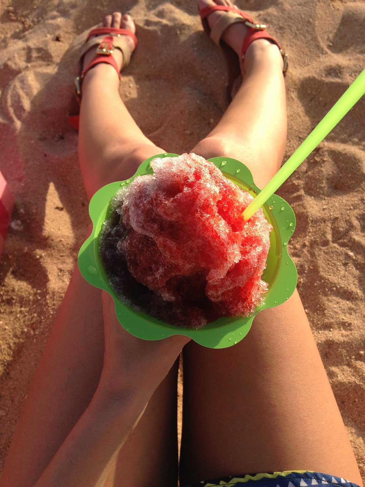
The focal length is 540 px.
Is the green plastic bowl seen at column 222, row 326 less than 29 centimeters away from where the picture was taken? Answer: no
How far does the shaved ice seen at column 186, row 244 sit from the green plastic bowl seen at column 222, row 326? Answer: 6.4 centimeters
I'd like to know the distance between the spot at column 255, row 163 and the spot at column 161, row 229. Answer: 18.5 centimeters
